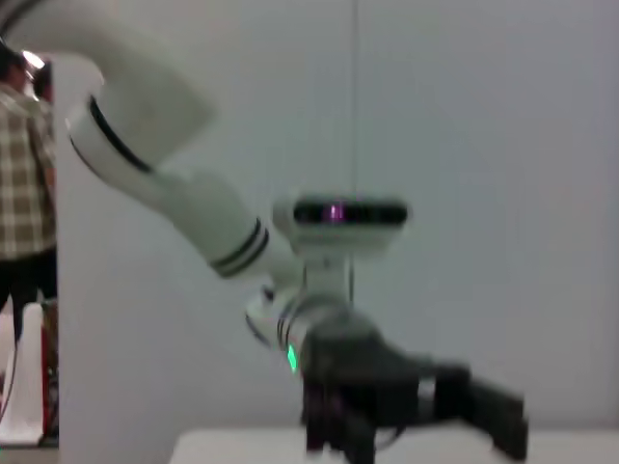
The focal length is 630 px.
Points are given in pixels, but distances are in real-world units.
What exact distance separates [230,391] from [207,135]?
33.7 cm

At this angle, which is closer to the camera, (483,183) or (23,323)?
(483,183)

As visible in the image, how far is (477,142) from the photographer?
829 mm

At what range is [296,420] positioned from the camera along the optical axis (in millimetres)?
832

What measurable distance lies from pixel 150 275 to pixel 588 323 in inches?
22.94

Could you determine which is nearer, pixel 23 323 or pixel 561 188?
pixel 561 188

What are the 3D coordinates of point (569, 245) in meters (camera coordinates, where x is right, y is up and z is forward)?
(0.345, -0.018, 0.838)

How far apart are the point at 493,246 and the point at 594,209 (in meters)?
0.142

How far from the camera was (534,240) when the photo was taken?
0.836 metres

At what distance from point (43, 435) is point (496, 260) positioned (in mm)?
1337

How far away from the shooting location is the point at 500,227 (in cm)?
83.4

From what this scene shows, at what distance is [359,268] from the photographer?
82.9cm

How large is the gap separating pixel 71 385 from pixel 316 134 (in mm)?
457

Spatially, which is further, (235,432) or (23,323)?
(23,323)

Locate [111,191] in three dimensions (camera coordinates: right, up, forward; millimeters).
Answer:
(-254, 52, 814)

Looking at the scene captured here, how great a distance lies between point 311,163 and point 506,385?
0.394 meters

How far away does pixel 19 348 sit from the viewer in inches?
67.36

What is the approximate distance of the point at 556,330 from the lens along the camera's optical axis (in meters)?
0.841

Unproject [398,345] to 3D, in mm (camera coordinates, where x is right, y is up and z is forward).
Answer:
(118, -151, 834)

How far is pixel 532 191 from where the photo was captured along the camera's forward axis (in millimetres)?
834

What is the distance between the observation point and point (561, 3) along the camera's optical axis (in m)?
0.829
